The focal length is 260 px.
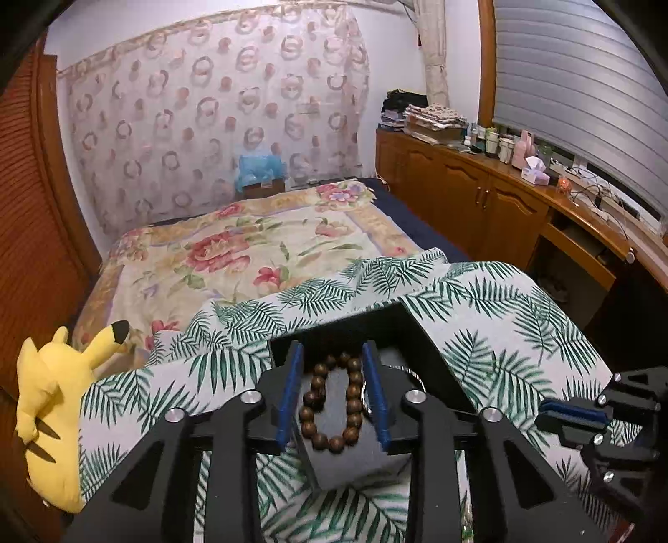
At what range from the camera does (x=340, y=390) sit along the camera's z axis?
22.8cm

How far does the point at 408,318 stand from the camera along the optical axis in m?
0.225

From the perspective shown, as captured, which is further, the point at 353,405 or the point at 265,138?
the point at 265,138

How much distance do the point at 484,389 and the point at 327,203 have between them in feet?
3.671

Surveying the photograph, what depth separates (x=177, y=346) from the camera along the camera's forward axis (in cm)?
53.9

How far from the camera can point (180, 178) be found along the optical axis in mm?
1523

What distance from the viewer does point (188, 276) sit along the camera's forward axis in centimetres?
81.2

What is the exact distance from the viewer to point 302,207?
1.167 meters

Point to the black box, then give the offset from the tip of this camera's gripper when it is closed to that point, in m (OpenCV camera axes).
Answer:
(349, 462), offset (0.013, 0.113, 0.046)

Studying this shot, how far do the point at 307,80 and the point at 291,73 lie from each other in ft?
0.426

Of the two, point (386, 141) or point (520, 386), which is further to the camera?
point (386, 141)

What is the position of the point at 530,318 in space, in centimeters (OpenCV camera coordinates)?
(27.6, 4.8, 28.0)

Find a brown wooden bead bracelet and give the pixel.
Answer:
(332,403)

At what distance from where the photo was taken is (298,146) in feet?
5.700

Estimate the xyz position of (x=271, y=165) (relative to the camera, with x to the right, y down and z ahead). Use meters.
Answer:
(-0.456, -0.874, 1.708)

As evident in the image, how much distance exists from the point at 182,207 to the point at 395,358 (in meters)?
1.978

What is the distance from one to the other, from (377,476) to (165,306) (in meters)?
0.789

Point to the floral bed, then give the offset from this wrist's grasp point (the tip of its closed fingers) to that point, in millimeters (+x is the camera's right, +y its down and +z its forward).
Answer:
(251,259), offset (-292, -122, 746)

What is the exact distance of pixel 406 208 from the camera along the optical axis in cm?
116.6

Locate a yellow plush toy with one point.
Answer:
(50, 397)

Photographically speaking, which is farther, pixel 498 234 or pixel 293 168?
pixel 293 168
